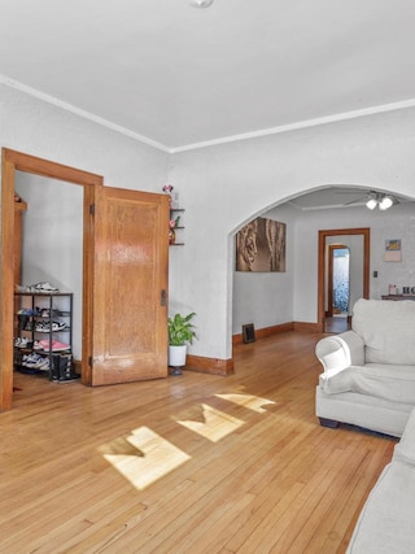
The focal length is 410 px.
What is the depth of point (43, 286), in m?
4.723
